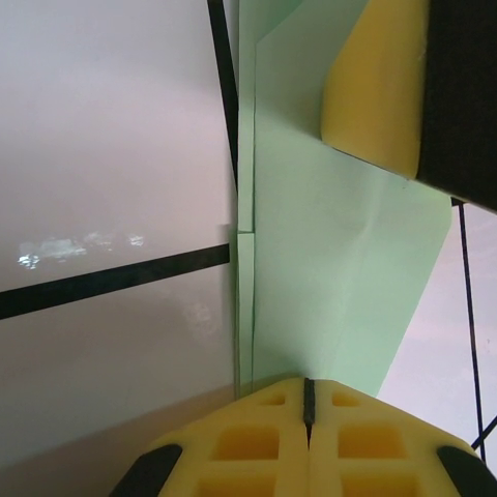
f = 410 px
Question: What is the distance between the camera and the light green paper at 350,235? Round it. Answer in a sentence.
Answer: In this image, the depth of the light green paper at 350,235 is roughly 11 centimetres.

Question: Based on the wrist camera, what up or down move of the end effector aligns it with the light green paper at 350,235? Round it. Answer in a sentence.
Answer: In the end effector frame, the vertical misalignment between the approach axis and the light green paper at 350,235 is 3 centimetres up.

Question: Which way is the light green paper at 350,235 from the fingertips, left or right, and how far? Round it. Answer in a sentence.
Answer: The side-to-side move that centers the gripper on the light green paper at 350,235 is 1 centimetre to the right.

